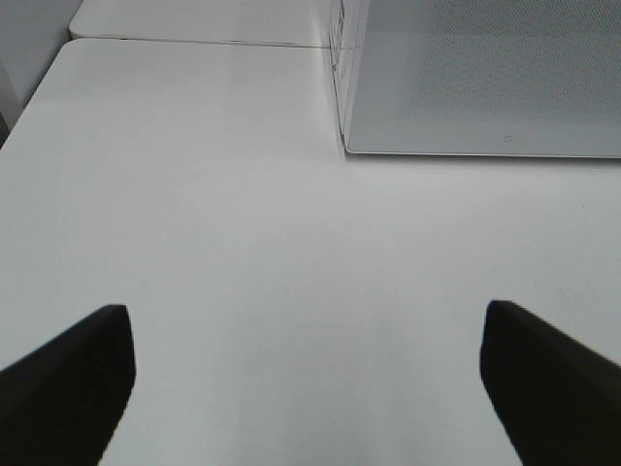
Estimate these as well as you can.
In the plane perpendicular to the gripper's axis, the tool must move to align with the white box microwave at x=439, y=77 by 5.0 inches to the right and 1.2 inches up.
Moving straight along its axis, the tool tip reaches the level of the white box microwave after 14.3 inches.
